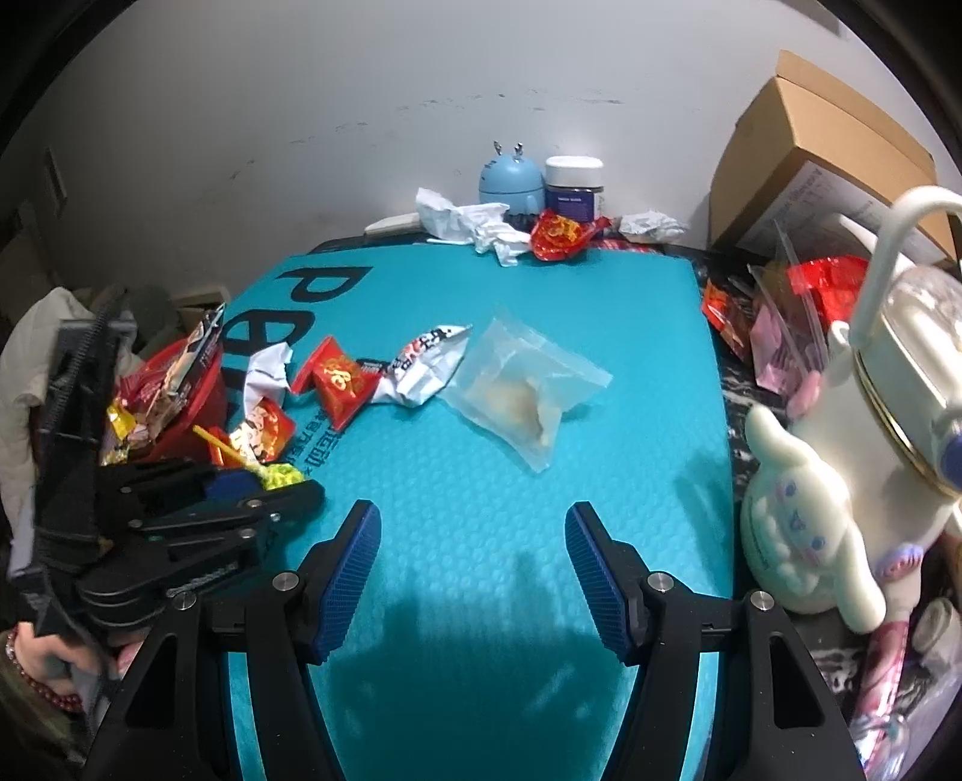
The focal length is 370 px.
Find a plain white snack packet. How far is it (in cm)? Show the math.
Pixel: (516, 383)
Edges: (470, 348), (562, 415)
Apparent size = √((562 - 470)² + (415 - 348)²) = 114 px
True size ≈ 6.8 cm
Depth = focal length × true size / apparent size = 370 × 6.8 / 114 = 22.1 cm
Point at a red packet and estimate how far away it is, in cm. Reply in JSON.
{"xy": [342, 383], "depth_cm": 23.6}
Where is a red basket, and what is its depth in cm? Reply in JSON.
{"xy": [205, 410], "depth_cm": 21.5}
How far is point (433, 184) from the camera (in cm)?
46.3
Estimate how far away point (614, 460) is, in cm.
19.2
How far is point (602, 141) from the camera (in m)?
0.34
